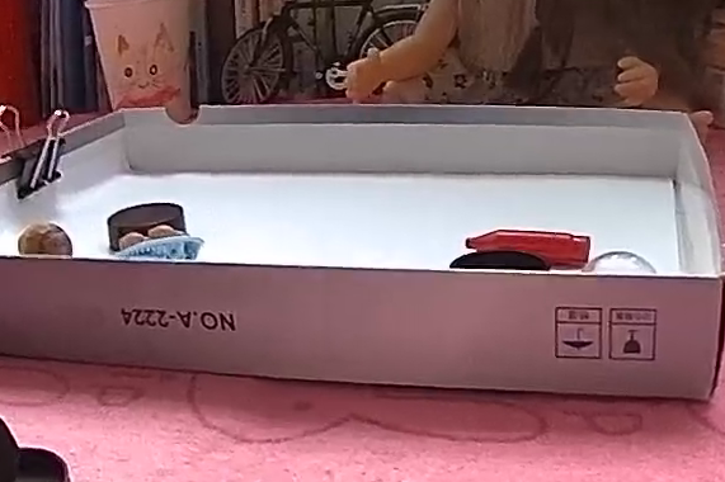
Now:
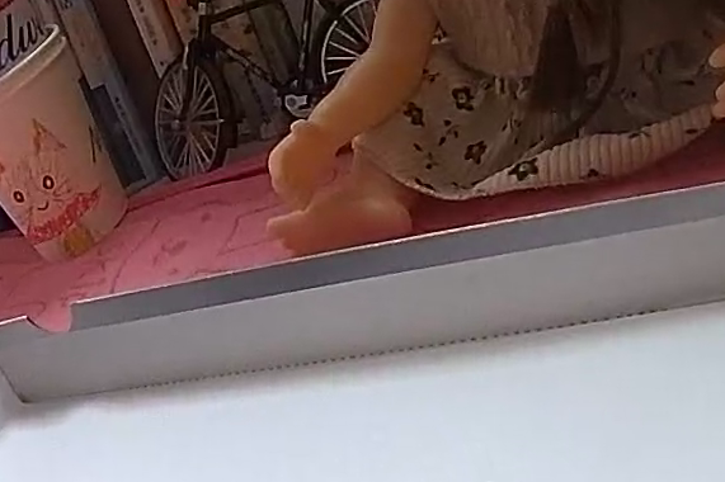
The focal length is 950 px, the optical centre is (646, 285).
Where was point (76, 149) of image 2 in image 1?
[178, 55]
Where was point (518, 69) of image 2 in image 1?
[501, 66]
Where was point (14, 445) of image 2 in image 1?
[122, 183]
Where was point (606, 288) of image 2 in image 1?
[538, 153]
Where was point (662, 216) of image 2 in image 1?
[577, 119]
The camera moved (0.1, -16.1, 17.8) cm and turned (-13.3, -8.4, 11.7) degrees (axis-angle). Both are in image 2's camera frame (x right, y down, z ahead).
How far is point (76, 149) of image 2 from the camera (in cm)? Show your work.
In image 1: (178, 55)
Lens distortion: too large to triangulate
Depth ≈ 38.4 cm
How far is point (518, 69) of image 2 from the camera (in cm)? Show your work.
In image 1: (501, 66)
Lens distortion: small
Without the rotation = (501, 66) rotated by (13.3, 8.4, -11.7) degrees = (567, -154)
Disparity in y = -154 - 69 = -223 px
Pixels from centre = -154 - 285 = -439 px
Depth = (focal length · move down - pixels from centre · move ahead) / disparity = (950 · (-16.1) - (-439) · 17.8) / (-223) = (-15295 - (-7814.2)) / (-223) = -7480.8 / (-223) = 33.5 cm
